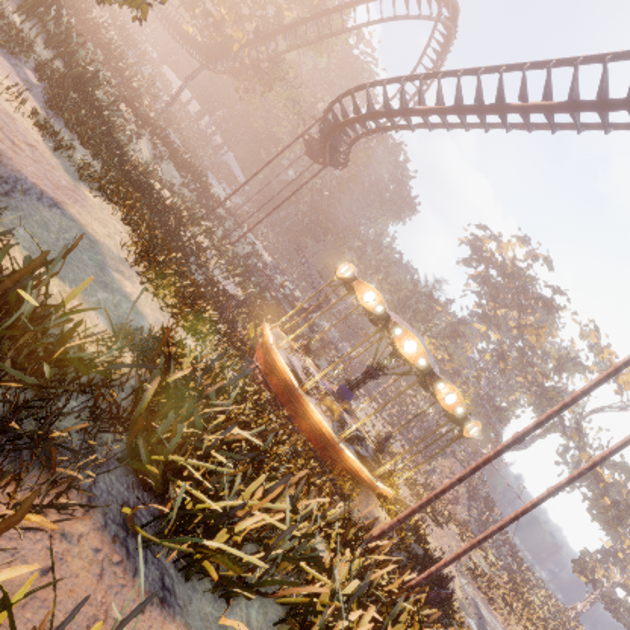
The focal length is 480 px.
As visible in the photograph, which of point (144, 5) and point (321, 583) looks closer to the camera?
point (321, 583)

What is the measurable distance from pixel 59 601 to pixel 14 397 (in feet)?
5.70

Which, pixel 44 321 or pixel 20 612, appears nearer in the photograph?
pixel 20 612

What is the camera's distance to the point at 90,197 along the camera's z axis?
10.1 meters

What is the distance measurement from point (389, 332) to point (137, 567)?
11.5 meters

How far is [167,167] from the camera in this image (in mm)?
31873

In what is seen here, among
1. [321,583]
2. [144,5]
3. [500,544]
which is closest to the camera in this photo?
[321,583]

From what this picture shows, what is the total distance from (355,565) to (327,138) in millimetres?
22571

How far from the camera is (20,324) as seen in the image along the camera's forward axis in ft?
14.5

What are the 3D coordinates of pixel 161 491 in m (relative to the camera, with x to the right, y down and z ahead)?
(-1.61, 1.85, 4.87)

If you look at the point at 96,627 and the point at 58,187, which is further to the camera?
the point at 58,187

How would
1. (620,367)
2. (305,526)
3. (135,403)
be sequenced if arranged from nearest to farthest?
1. (135,403)
2. (305,526)
3. (620,367)

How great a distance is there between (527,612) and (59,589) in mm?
43682

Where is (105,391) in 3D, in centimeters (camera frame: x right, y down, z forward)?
(-241, 89, 537)

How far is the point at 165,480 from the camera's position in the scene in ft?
16.1

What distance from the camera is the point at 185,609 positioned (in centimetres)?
418

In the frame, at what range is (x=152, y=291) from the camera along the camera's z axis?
373 inches

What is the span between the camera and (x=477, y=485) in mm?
59735

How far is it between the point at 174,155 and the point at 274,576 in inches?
1384

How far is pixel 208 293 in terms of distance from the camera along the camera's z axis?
64.2ft

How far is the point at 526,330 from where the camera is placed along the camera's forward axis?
57482 mm

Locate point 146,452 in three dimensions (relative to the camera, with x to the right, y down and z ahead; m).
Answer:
(-1.70, 1.39, 4.71)

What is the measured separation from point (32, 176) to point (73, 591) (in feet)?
23.6
